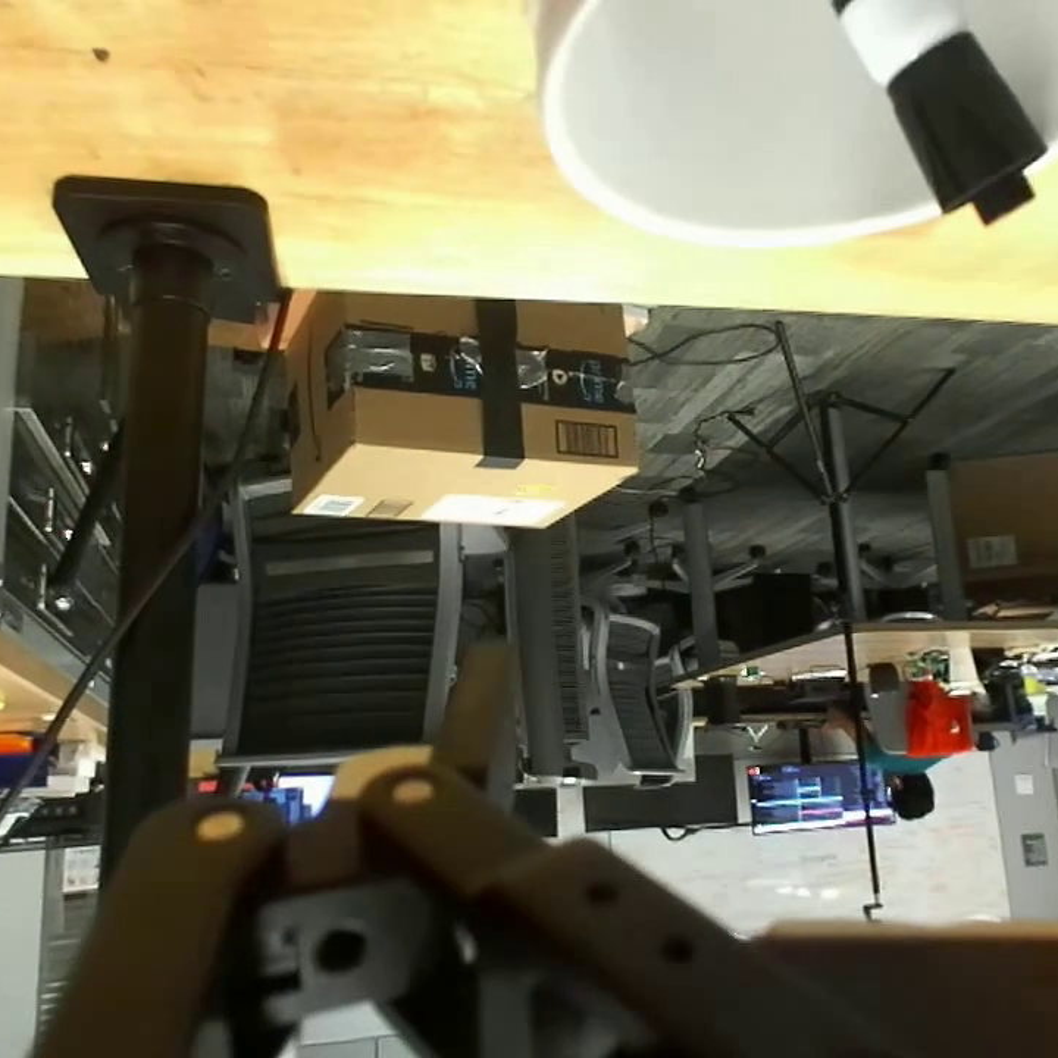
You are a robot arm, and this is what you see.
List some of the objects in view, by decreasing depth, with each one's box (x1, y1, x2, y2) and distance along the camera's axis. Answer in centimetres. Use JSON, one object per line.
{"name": "computer monitor", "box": [746, 760, 896, 835], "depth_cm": 439.4}
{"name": "black tripod", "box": [723, 322, 955, 920], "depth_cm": 282.6}
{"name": "black mesh chair", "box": [222, 492, 463, 766], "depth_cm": 189.1}
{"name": "cardboard box", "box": [287, 292, 638, 528], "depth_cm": 101.9}

